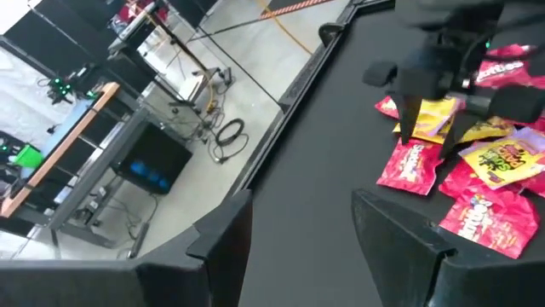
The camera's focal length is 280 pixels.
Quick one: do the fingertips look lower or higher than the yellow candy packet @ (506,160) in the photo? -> lower
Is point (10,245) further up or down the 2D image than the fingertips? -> down
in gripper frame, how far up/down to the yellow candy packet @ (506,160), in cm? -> down 5.3
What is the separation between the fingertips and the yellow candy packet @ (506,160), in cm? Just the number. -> 31.6
